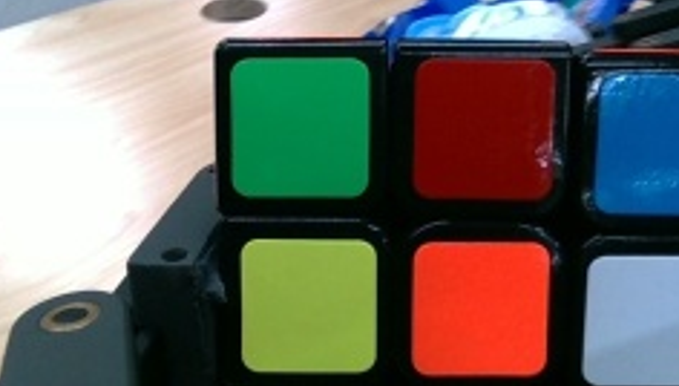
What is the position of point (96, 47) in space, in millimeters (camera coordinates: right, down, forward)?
(-164, -99, 434)

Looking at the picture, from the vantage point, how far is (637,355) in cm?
7.2

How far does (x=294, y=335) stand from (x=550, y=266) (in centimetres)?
3.2

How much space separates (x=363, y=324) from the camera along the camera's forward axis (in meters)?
0.076

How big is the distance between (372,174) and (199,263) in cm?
2.3

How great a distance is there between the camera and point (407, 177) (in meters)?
0.073

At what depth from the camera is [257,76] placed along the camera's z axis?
73 mm

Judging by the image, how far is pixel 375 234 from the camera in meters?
0.074

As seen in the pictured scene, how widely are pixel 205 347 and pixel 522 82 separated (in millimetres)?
49

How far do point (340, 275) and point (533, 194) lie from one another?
25 mm

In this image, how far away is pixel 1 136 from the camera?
35.2 cm

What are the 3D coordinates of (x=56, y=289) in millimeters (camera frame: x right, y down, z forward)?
(-115, 39, 263)

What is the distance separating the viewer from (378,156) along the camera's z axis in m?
0.073

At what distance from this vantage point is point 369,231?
0.242ft

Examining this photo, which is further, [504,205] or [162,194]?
[162,194]

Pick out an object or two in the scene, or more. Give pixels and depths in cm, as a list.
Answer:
- cube (481, 286): 7.3 cm

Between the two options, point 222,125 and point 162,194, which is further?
point 162,194
